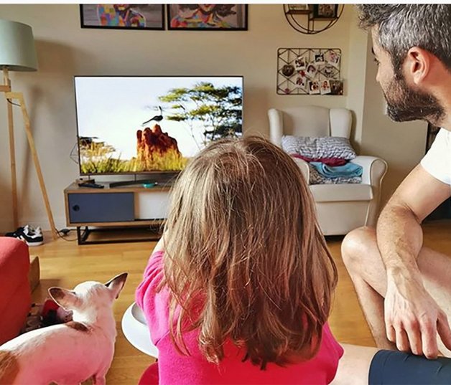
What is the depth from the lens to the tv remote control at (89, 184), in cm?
316.8
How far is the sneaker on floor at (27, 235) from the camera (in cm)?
311.9
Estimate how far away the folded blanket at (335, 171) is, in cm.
313.3
